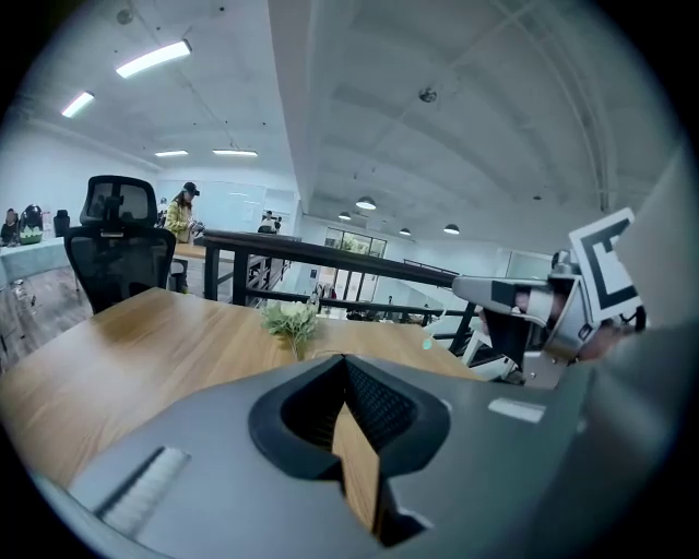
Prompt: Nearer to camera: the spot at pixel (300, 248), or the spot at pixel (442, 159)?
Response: the spot at pixel (300, 248)

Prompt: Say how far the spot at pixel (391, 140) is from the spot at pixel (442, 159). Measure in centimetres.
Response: 137.8 cm

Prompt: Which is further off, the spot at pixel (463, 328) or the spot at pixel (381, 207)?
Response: the spot at pixel (381, 207)

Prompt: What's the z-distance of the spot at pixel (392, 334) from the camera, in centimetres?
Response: 61.0 cm

